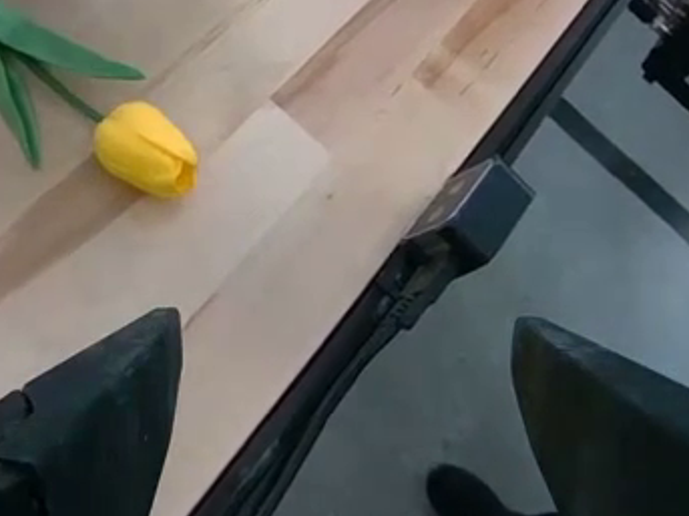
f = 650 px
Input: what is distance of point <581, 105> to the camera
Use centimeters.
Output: 153.8 centimeters
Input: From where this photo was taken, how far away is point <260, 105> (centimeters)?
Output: 31.7 centimeters
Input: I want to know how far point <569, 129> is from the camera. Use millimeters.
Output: 1505 millimeters
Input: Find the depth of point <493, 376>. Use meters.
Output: 1.290 meters
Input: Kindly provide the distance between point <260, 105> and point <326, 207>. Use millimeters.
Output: 60 millimeters
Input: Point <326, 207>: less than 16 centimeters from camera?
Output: No
